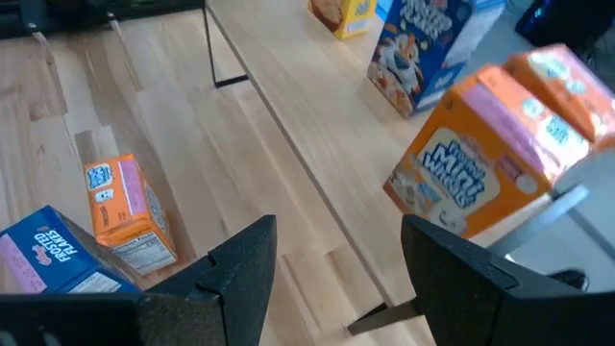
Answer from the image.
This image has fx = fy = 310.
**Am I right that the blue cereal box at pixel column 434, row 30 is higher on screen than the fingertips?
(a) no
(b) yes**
b

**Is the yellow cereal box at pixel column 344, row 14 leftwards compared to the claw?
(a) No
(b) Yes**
a

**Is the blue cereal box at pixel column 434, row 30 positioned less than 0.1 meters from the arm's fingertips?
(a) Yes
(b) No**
b

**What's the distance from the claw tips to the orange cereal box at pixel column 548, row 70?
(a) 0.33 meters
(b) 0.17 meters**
b

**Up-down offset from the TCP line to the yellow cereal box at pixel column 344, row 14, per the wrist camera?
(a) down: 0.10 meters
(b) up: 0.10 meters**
b

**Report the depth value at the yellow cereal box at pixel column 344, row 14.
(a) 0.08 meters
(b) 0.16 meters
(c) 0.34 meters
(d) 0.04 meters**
c

